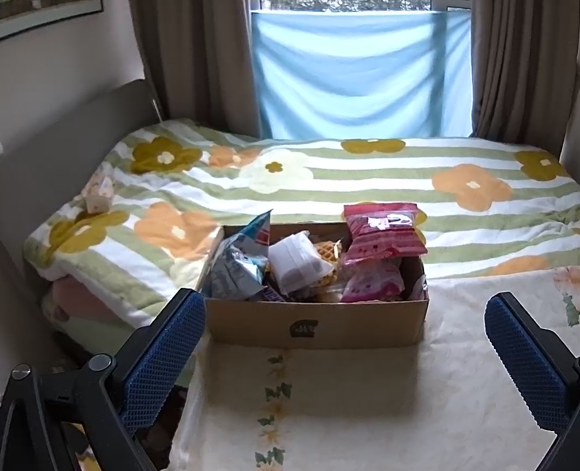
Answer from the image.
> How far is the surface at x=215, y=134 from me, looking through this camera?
1.531 m
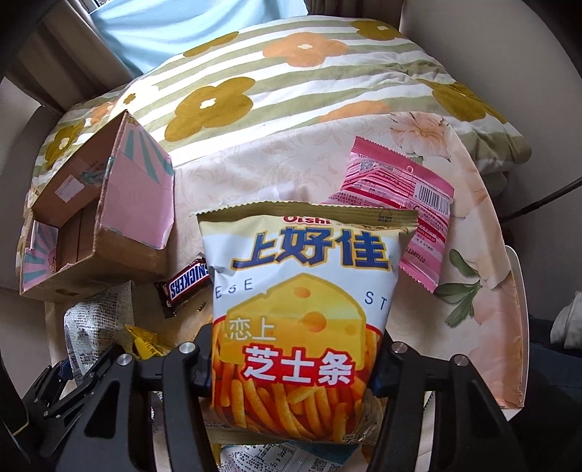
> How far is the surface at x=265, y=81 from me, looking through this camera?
0.521 m
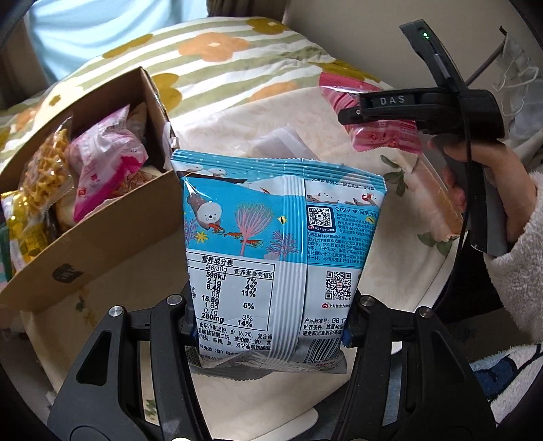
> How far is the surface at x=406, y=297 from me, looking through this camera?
0.232 m
